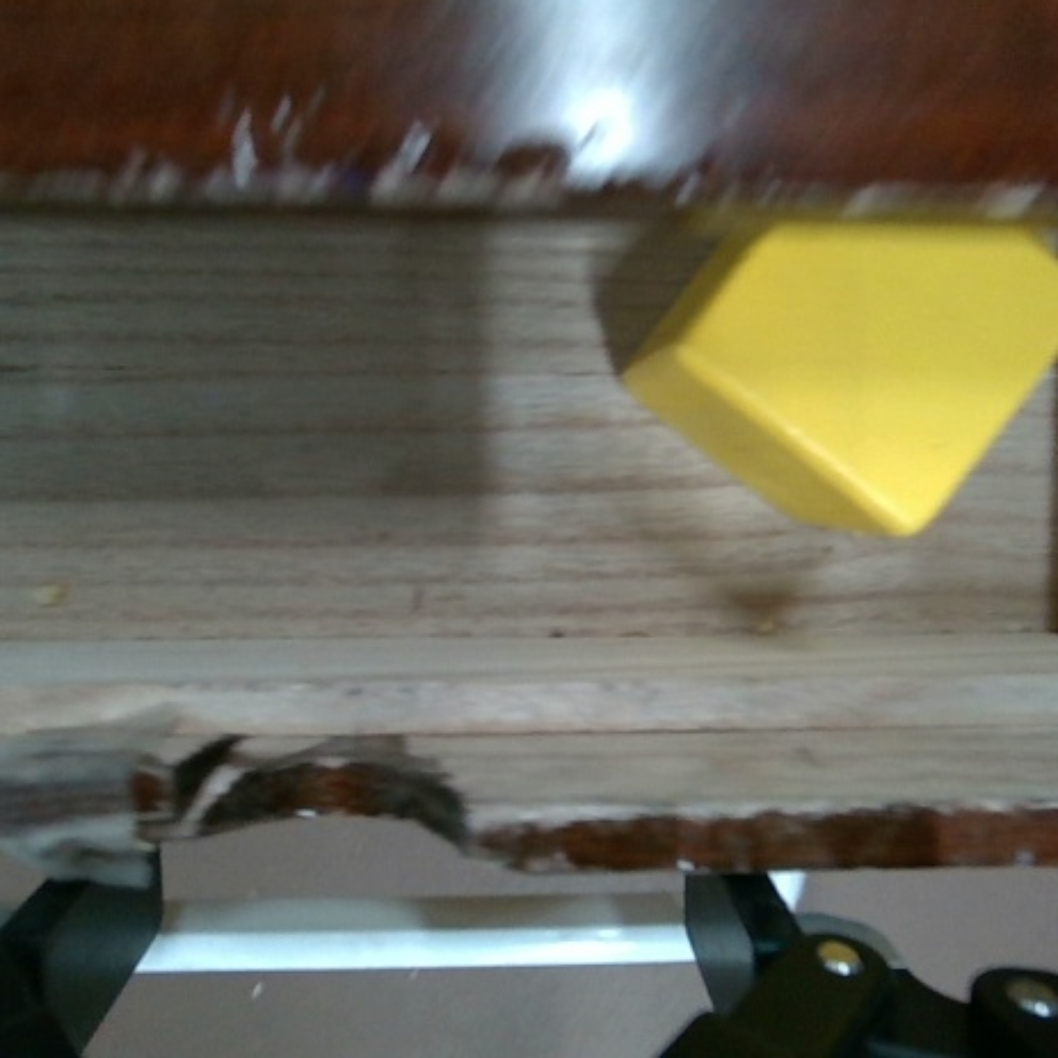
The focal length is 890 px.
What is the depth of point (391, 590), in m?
0.168
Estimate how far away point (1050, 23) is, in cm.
9.6
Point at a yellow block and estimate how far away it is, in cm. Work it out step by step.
Location: (848, 362)
Edges: (736, 240), (994, 437)
Apparent size = sqrt((994 - 736)**2 + (437 - 240)**2) = 325 px
Real size ~ 5.1 cm
Distance = focal length * real size / apparent size = 890 * 5.1 / 325 = 14.0 cm
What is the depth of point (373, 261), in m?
0.165
